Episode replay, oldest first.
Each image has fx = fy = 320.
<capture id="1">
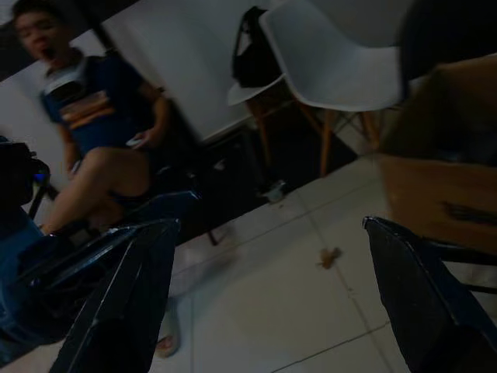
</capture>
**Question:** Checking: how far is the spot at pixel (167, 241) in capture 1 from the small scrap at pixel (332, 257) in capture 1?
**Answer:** The distance from the spot at pixel (167, 241) in capture 1 to the small scrap at pixel (332, 257) in capture 1 is 103.4 centimeters.

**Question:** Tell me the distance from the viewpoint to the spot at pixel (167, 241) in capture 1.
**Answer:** The camera's distance to the spot at pixel (167, 241) in capture 1 comes out to 9.6 centimeters.

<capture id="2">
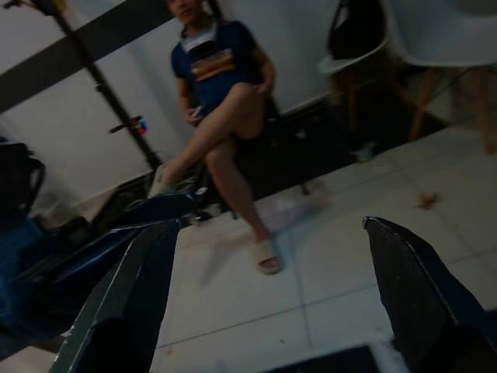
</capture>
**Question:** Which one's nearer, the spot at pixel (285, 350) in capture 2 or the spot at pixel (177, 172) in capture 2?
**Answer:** Between the spot at pixel (285, 350) in capture 2 and the spot at pixel (177, 172) in capture 2, the one that comes first in depth is the spot at pixel (285, 350) in capture 2.

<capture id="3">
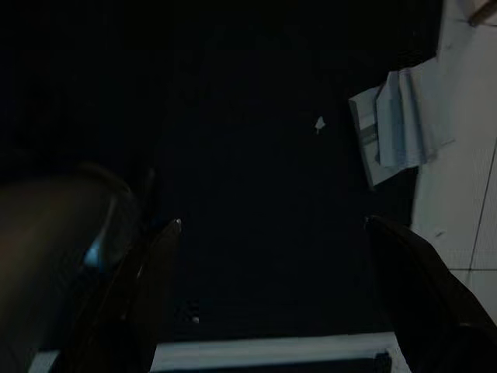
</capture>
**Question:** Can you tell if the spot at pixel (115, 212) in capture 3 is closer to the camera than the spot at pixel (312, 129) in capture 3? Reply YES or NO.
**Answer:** YES

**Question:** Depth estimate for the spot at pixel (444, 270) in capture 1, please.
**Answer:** Measured from the camera, the spot at pixel (444, 270) in capture 1 is 7.5 centimeters away.

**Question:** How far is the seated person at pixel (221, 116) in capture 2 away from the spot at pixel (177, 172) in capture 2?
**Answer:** Measured point to point, the seated person at pixel (221, 116) in capture 2 and the spot at pixel (177, 172) in capture 2 are 28.0 centimeters apart.

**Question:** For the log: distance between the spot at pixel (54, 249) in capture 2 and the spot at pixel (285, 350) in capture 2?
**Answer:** From the spot at pixel (54, 249) in capture 2 to the spot at pixel (285, 350) in capture 2 it is 96.1 centimeters.

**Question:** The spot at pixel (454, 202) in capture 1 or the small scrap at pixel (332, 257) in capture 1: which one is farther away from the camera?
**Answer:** Of the spot at pixel (454, 202) in capture 1 and the small scrap at pixel (332, 257) in capture 1, the more remote from the camera is the small scrap at pixel (332, 257) in capture 1.

